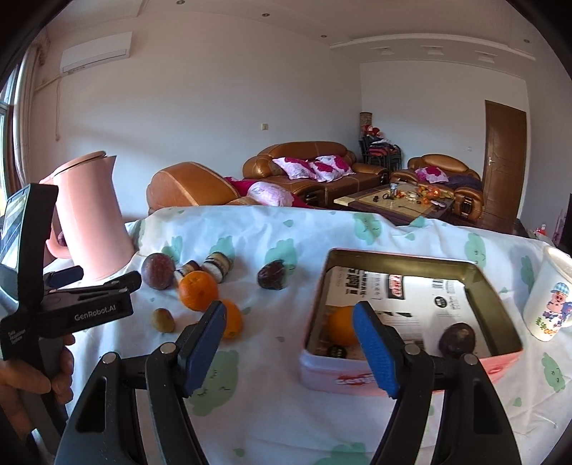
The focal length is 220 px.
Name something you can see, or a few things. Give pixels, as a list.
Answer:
- box (501, 311)

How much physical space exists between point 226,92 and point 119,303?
2.78 m

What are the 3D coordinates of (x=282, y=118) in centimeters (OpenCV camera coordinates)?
(-7.8, -182.4, 274.4)

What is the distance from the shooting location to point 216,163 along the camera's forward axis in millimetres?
2362

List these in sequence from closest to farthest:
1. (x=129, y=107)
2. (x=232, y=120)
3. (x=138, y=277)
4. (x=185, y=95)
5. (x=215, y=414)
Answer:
(x=215, y=414) → (x=138, y=277) → (x=129, y=107) → (x=185, y=95) → (x=232, y=120)

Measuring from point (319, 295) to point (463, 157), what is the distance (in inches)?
172.29

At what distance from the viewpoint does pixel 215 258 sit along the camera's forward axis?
278mm

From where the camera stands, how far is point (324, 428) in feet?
0.38

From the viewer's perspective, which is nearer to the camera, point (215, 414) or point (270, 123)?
point (215, 414)

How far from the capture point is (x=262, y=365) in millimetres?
171

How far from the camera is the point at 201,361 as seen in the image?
0.07 meters

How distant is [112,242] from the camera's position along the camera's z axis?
11.81 inches

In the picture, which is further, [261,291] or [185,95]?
[185,95]

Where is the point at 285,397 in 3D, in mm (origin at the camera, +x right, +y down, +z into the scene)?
(-2, 118, 143)

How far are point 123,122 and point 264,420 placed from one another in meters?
2.50

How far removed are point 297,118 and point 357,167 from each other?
4.051 ft

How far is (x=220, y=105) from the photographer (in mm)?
2102

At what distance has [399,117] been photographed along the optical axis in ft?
11.11
